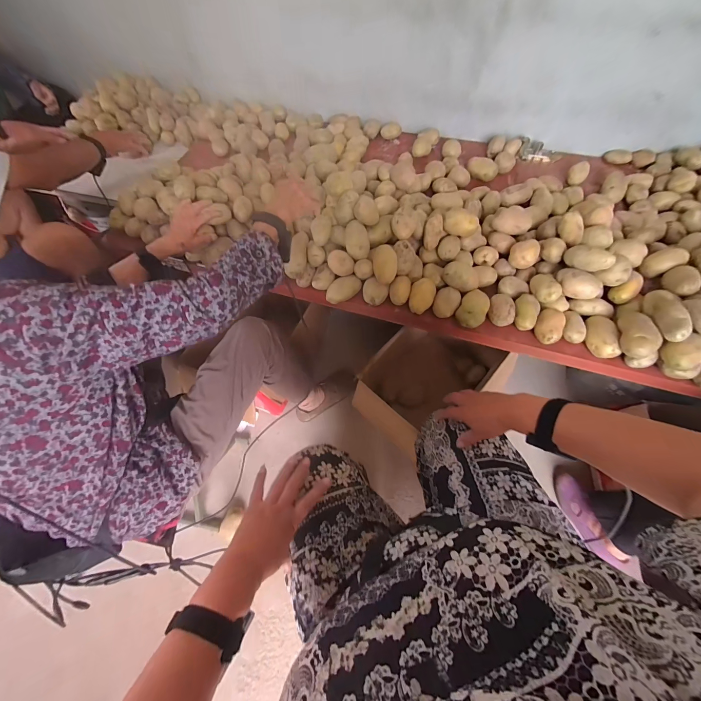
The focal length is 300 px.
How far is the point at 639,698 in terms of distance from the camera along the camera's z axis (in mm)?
144

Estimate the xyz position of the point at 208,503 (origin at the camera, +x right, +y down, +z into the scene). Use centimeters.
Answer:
(-43.1, 46.4, 90.9)

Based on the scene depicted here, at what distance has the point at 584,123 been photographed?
105.4 centimetres

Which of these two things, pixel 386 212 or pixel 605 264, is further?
pixel 386 212

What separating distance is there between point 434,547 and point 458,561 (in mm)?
33

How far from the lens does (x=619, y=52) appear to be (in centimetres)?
90.6

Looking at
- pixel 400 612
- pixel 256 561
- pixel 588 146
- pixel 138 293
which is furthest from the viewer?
pixel 588 146

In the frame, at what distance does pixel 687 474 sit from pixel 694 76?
1180mm

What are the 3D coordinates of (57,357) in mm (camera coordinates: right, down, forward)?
(-383, 10, 392)

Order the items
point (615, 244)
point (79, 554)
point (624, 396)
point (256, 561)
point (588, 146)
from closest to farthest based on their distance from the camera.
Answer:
point (256, 561)
point (79, 554)
point (615, 244)
point (624, 396)
point (588, 146)

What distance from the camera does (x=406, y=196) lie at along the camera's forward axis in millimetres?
827

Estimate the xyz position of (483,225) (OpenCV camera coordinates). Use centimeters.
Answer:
(34.4, -32.3, 77.3)

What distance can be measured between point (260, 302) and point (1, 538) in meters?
0.82

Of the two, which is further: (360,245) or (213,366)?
(360,245)

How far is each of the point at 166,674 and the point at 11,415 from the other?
363mm

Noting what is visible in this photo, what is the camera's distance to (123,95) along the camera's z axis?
1.05 metres

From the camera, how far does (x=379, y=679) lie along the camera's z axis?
20.3 cm

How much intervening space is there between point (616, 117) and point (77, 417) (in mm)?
1645

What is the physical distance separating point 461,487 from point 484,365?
626 mm

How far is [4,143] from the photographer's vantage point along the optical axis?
809 mm

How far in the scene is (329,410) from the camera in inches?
39.08

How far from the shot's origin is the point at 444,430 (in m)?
0.57

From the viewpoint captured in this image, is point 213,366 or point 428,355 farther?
point 428,355
